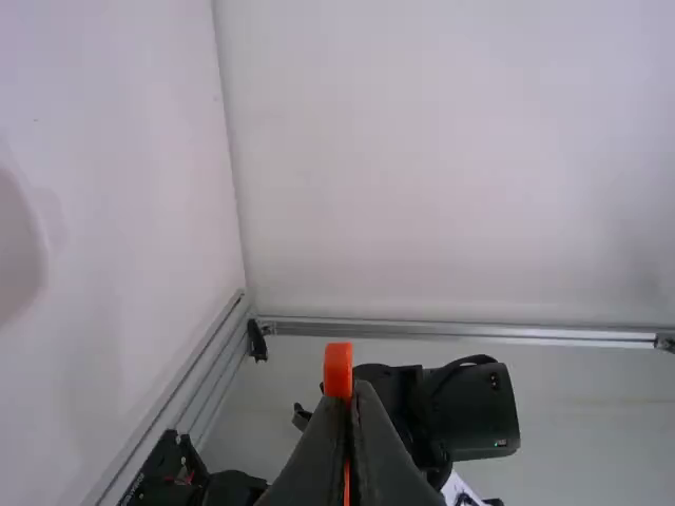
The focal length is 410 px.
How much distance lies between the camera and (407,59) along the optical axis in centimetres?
78.0

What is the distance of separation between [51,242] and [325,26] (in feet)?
2.017

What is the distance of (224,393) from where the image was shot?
0.778 m

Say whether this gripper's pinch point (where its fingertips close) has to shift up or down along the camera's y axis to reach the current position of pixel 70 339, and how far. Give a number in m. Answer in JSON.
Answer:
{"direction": "down", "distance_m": 0.055}

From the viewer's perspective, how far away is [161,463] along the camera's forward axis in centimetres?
55.0

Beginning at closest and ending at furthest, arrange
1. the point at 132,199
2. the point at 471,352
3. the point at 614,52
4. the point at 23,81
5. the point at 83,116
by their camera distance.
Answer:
1. the point at 23,81
2. the point at 83,116
3. the point at 132,199
4. the point at 614,52
5. the point at 471,352

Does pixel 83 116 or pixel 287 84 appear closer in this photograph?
pixel 83 116

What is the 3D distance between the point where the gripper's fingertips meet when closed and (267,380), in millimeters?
892

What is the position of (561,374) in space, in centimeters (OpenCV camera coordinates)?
(46.2, 25.3, 87.8)

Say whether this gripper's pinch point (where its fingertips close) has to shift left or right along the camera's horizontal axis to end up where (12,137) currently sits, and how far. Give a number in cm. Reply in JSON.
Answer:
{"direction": "left", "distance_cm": 30.3}

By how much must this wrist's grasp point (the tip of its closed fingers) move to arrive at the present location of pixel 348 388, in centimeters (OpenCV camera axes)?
(0.0, -0.7, -1.0)

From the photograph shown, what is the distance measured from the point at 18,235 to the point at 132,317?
0.229 m

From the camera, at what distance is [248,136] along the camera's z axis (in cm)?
87.1

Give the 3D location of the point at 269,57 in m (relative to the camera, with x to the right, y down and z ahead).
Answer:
(-0.152, -0.394, 0.809)

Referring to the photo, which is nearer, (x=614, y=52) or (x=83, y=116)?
(x=83, y=116)

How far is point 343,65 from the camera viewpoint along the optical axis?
31.44 inches

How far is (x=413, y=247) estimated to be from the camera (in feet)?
3.036

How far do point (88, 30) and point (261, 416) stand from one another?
0.721 meters

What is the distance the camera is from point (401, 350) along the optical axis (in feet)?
3.241

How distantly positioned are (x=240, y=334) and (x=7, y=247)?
22.29 inches

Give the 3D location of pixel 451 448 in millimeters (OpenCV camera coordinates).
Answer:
(71, 129, 275)

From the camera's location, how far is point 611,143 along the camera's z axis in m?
0.800

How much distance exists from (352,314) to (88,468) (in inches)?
24.92

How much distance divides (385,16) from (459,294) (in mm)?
601

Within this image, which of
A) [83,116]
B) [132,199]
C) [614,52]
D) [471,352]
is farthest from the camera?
[471,352]

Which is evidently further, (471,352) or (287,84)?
(471,352)

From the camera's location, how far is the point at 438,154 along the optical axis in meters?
0.841
